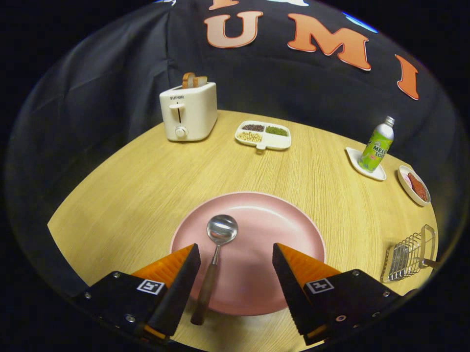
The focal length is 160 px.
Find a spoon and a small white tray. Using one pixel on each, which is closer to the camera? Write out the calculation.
Spoon: pixel (223, 224), depth: about 22.8 cm
Small white tray: pixel (275, 142), depth: about 43.6 cm
Compare the depths: 22.8 < 43.6
Answer: spoon
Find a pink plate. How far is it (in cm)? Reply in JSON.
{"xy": [246, 295], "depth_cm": 15.8}
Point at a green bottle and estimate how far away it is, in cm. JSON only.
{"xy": [368, 163], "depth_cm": 35.0}
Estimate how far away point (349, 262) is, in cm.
19.0
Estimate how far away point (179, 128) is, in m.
0.394
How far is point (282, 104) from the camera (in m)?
0.636
